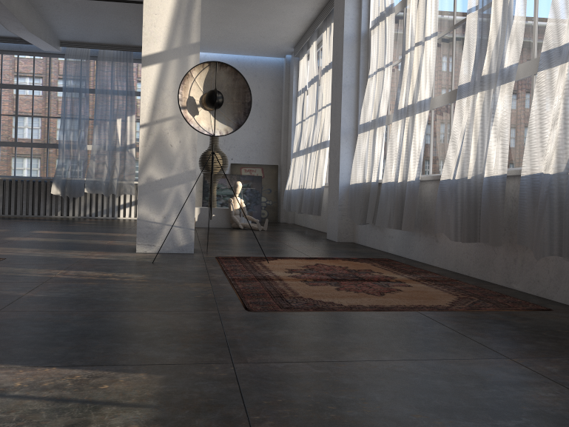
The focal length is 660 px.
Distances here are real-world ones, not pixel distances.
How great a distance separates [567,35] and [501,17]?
104 cm

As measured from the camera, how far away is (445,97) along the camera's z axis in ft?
20.7

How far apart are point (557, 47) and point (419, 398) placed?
290cm

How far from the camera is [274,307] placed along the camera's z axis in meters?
3.66

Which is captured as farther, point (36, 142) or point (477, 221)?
point (36, 142)

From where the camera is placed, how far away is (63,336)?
2.83 m

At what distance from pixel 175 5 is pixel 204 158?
5.86 meters

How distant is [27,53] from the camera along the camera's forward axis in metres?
15.0

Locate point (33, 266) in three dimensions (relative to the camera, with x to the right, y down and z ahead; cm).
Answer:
(-200, 42, 534)

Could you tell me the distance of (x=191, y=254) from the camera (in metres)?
6.80

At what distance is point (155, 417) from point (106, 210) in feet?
45.2

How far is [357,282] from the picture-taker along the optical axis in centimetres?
481

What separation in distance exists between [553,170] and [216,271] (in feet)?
8.96

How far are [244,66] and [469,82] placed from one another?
11.0 metres

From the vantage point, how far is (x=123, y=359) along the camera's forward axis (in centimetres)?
247

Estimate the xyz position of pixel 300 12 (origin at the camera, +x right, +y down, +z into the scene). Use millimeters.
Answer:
(294, -3645, 11839)

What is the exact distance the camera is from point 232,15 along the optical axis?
39.9 ft

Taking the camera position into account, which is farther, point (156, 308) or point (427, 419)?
point (156, 308)

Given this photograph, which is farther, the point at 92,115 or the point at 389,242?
the point at 92,115

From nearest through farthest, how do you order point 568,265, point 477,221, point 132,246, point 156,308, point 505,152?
point 156,308 < point 568,265 < point 505,152 < point 477,221 < point 132,246

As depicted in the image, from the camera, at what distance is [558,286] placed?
13.6 feet

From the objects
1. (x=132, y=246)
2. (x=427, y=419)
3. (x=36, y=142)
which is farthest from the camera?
(x=36, y=142)

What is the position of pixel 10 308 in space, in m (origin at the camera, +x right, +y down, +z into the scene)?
(-1.41, 0.49, 3.45)
